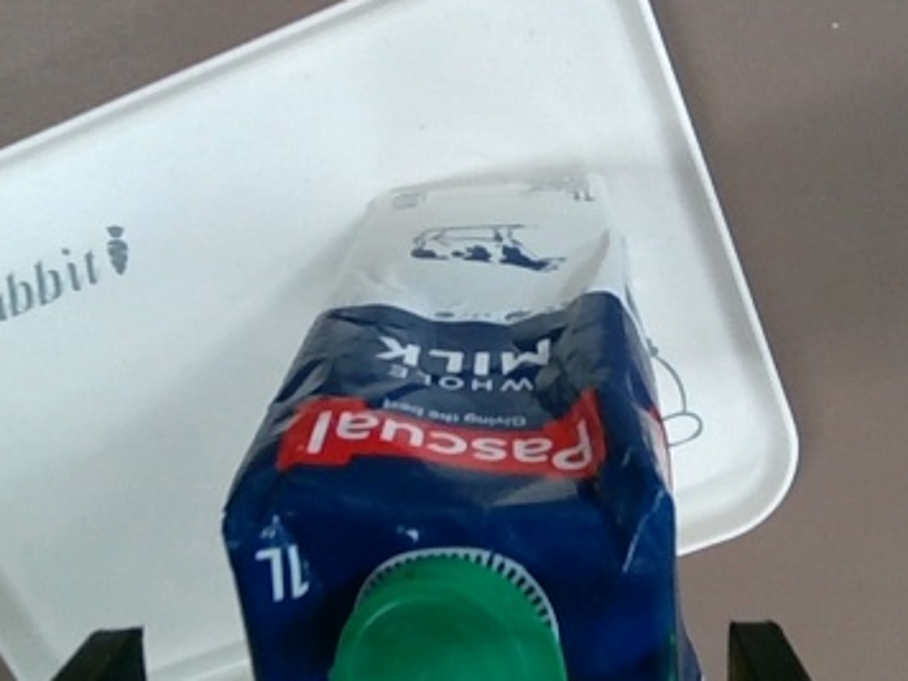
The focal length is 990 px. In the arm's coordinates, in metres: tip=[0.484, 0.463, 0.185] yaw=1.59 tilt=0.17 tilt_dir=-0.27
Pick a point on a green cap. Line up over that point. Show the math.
Green cap: at (447, 674)
Going straight down, the gripper lands at: (438, 641)
Gap right in the picture ≈ 0.004 m
Gap up in the picture ≈ 0.012 m, after correcting for the viewing angle (in raw pixels, the point is below the landing spot)
Picture right, in the arm's axes = (cos(yaw), sin(yaw)) = (cos(1.59), sin(1.59)) = (-0.019, 1.000)
Picture up, in the arm's axes = (-sin(yaw), cos(yaw)) = (-1.000, -0.019)
Move = gap right · picture right + gap up · picture up = 0.004 · (-0.019, 1.000) + 0.012 · (-1.000, -0.019) = (-0.012, 0.004) m
Goal = tip + move = (0.484, 0.463) + (-0.012, 0.004) = (0.472, 0.467) m
Distance to move = √((-0.012)² + 0.004²) = 0.013 m
Lined up to begin with (within 0.02 m)? 0.013 < 0.02, so yes
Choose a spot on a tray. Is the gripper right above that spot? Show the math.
Tray: at (65, 406)
Going straight down, the gripper lands at: (438, 641)
Gap right in the picture ≈ -0.151 m
Gap up in the picture ≈ -0.034 m, after correcting for the viewing angle (in raw pixels, the point is above the landing spot)
Picture right, in the arm's axes = (cos(yaw), sin(yaw)) = (cos(1.59), sin(1.59)) = (-0.019, 1.000)
Picture up, in the arm's axes = (-sin(yaw), cos(yaw)) = (-1.000, -0.019)
Move = gap right · picture right + gap up · picture up = -0.151 · (-0.019, 1.000) + (-0.034) · (-1.000, -0.019) = (0.037, -0.150) m
Goal = tip + move = (0.484, 0.463) + (0.037, -0.150) = (0.521, 0.313) m
Distance to move = √(0.037² + (-0.150)²) = 0.154 m
Lined up (within 0.02 m)? 0.154 ≥ 0.02, so no
